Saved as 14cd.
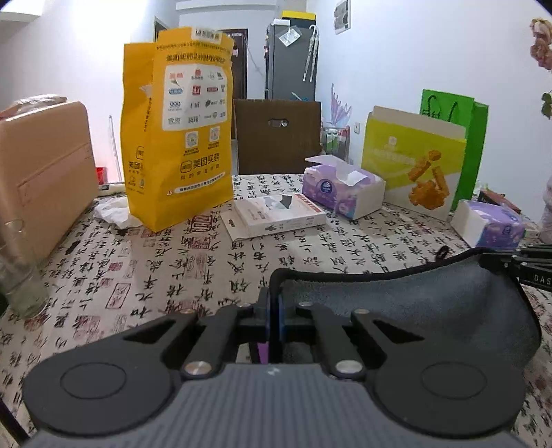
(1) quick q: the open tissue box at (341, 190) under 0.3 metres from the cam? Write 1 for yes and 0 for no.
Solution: 0
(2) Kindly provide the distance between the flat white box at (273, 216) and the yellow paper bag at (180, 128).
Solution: Approx. 0.19 metres.
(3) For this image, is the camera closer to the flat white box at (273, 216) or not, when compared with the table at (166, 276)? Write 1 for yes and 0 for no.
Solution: 0
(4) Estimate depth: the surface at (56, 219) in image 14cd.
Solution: Approx. 0.32 metres.
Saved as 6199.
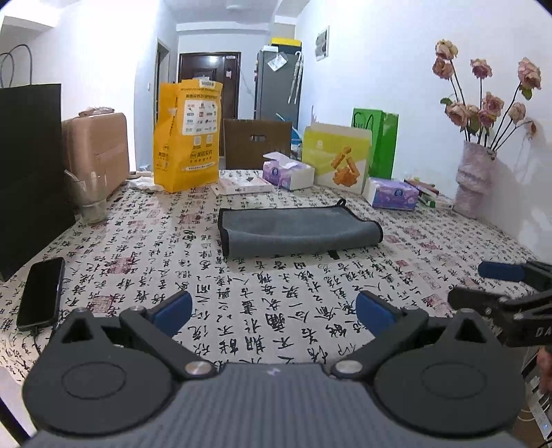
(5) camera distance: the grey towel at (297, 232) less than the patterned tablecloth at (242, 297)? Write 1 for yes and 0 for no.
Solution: 0
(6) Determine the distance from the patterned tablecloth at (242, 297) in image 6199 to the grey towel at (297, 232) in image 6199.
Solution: Approx. 0.18 metres.
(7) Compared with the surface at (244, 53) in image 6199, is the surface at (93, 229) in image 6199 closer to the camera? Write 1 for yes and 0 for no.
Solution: 1
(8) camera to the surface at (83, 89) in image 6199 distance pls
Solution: Approx. 2.04 metres.
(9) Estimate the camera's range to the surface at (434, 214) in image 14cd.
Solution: Approx. 0.46 metres.
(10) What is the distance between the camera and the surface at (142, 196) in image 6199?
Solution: Approx. 0.64 metres.
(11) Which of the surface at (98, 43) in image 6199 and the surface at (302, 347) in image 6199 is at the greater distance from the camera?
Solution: The surface at (98, 43) in image 6199.
